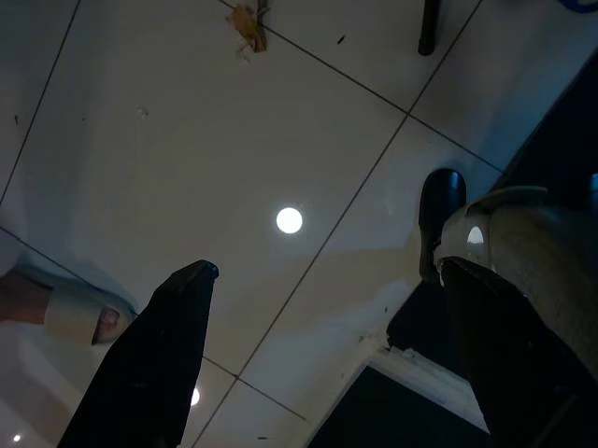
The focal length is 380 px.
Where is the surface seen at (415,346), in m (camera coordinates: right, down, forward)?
(0.190, 0.213, 0.653)

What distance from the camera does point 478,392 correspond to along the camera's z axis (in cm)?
8.7

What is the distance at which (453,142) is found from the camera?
1.953 ft

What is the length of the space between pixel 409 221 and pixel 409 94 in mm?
198

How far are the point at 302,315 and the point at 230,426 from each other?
0.265 m

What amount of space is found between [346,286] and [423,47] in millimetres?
389

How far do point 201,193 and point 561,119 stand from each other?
0.573m

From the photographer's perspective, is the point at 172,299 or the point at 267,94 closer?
the point at 172,299

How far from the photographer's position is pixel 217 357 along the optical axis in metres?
0.696

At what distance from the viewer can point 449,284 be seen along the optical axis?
10.6 cm

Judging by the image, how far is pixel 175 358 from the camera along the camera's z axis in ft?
0.256

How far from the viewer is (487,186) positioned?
0.599 metres

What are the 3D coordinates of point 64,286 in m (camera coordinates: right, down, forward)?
(-0.426, 0.114, 0.677)

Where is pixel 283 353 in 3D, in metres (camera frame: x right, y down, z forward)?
(-0.036, 0.236, 0.688)

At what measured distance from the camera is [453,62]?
574 mm

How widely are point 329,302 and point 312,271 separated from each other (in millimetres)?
63

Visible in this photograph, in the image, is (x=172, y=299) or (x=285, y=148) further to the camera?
(x=285, y=148)

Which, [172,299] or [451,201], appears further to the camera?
[451,201]

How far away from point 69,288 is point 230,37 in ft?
1.679

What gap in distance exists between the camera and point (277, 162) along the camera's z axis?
24.55 inches

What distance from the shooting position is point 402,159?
0.605 metres
